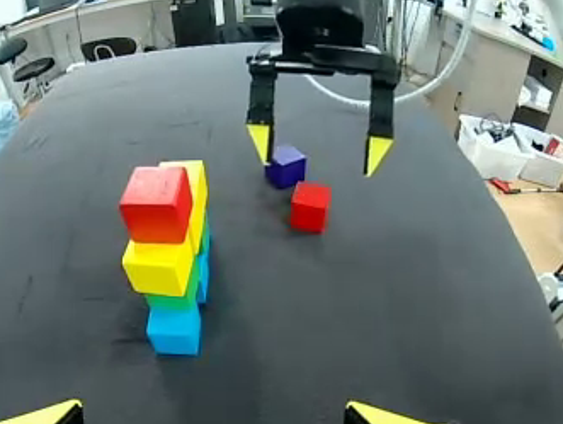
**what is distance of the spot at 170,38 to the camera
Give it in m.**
2.634

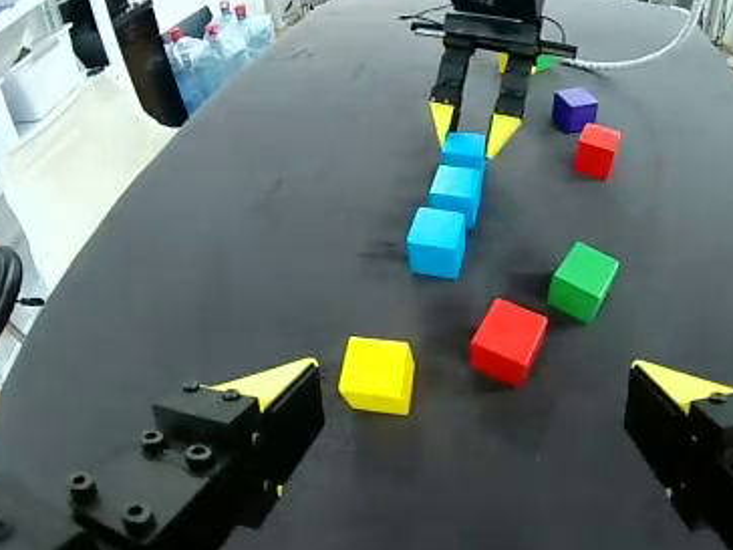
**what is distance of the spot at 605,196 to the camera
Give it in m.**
0.280

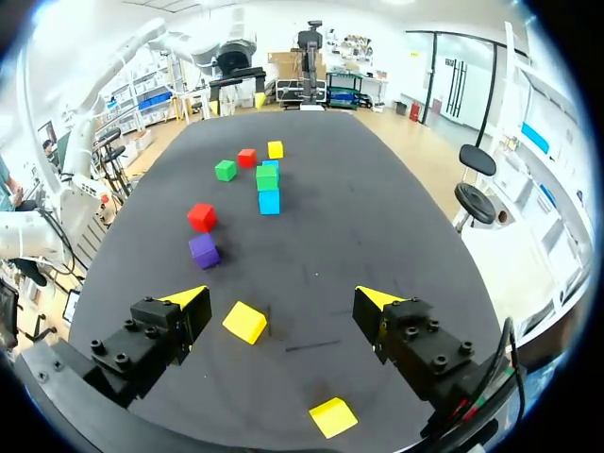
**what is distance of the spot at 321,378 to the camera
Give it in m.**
0.147

